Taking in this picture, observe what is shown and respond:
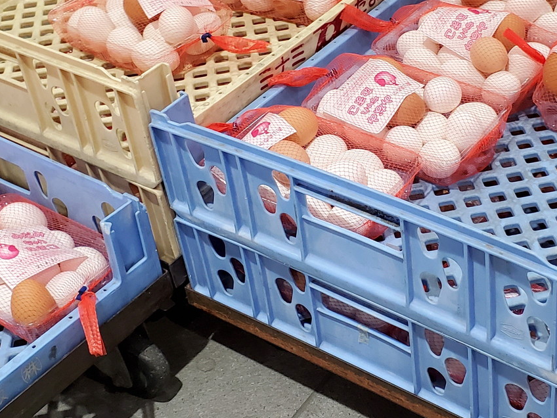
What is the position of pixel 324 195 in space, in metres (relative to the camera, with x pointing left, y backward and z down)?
(-0.07, -1.49, -0.02)

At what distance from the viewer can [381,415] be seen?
5.77 ft

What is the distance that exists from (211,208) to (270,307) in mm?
191

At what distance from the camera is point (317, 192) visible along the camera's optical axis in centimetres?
149

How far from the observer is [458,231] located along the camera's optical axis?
50.2 inches

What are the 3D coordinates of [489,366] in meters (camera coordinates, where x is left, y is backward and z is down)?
(-0.29, -1.39, 0.22)

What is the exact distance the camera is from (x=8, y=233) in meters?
1.74

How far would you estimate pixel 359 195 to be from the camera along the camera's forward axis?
137 centimetres

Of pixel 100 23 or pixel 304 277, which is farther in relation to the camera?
pixel 100 23

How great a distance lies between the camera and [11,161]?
1.85 meters

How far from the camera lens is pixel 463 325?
136 cm

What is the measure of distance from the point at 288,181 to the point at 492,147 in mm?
371

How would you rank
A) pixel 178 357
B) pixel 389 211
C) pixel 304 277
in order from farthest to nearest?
pixel 178 357, pixel 304 277, pixel 389 211

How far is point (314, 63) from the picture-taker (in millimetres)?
1855

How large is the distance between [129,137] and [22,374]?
38cm

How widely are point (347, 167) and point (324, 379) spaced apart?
1.46 ft

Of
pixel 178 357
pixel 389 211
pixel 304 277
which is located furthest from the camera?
pixel 178 357

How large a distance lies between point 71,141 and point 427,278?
0.69m

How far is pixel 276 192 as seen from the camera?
149 cm

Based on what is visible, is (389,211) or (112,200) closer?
(389,211)

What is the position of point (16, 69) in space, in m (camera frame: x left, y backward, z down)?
(0.48, -1.97, -0.26)

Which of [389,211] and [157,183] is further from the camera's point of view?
[157,183]

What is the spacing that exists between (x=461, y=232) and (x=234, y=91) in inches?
22.9
